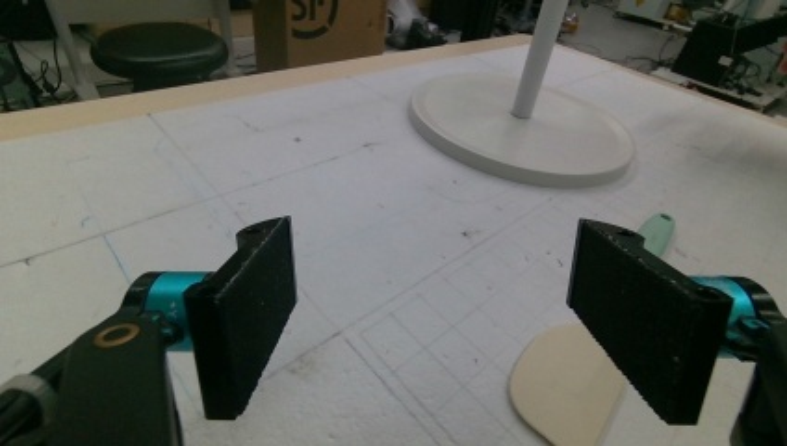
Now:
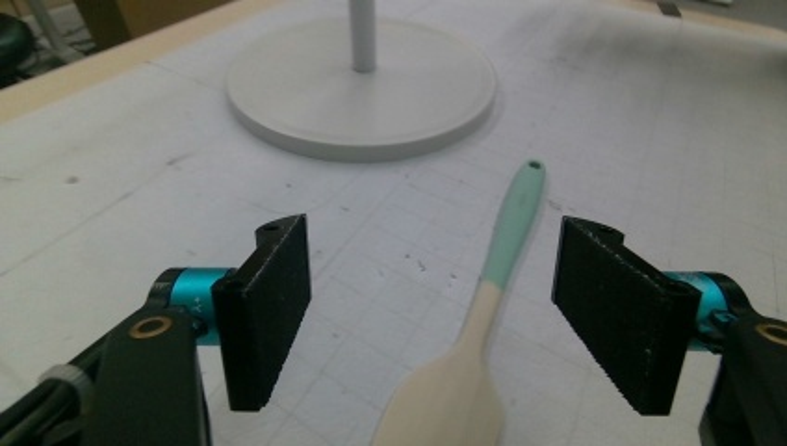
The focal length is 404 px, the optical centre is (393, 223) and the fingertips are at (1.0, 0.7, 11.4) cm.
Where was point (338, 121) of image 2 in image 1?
[499, 146]
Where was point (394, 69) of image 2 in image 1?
[545, 122]
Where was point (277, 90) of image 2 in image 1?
[450, 114]
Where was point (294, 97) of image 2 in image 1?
[463, 122]
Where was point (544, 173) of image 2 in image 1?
[673, 227]
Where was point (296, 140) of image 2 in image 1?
[465, 151]
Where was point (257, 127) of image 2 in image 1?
[434, 136]
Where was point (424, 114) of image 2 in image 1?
[569, 158]
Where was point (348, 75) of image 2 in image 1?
[506, 117]
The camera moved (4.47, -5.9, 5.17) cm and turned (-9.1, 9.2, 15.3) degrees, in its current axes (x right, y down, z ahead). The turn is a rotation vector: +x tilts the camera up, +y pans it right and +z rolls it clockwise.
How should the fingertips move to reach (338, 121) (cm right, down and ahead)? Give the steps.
Same point in image 1: (499, 146)
Lens distortion: small
With the camera's turn undone = (499, 146) rotated by (9.1, -9.2, -15.3) degrees = (403, 63)
Parallax in x = 403 - 338 = 65 px
Pixels from centre = 403 - 393 = 10 px
Depth = (focal length * move right - pixels from centre * move ahead) / parallax = (404 * 4.47 - 10 * 5.17) / 65 = (1805.88 - 51.7) / 65 = 1754.18 / 65 = 27.0 cm
Right of the camera = (x - centre x) * depth / focal length = (338 - 393) * 27.0 / 404 = -3.7 cm
Down from the camera = (y - centre y) * depth / focal length = (121 - 223) * 27.0 / 404 = -6.8 cm
From the fingertips = (right, down, depth) - fingertips = (-3.7, -6.8, 27.0) - (1.0, 0.7, 11.4) = (-4.7, -7.5, 15.6) cm
Between the fingers? no
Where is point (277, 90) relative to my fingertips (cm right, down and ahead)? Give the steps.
Same point in image 1: (450, 114)
Lens distortion: small
With the camera's turn undone = (450, 114) rotated by (9.1, -9.2, -15.3) degrees = (346, 39)
Parallax in x = 346 - 277 = 69 px
Pixels from centre = 346 - 393 = -47 px
Depth = (focal length * move right - pixels from centre * move ahead) / parallax = (404 * 4.47 - (-47) * 5.17) / 69 = (1805.88 - (-242.99)) / 69 = 2048.87 / 69 = 29.7 cm
Right of the camera = (x - centre x) * depth / focal length = (277 - 393) * 29.7 / 404 = -8.5 cm
Down from the camera = (y - centre y) * depth / focal length = (90 - 223) * 29.7 / 404 = -9.8 cm
From the fingertips = (right, down, depth) - fingertips = (-8.5, -9.8, 29.7) - (1.0, 0.7, 11.4) = (-9.5, -10.5, 18.3) cm
Between the fingers? no
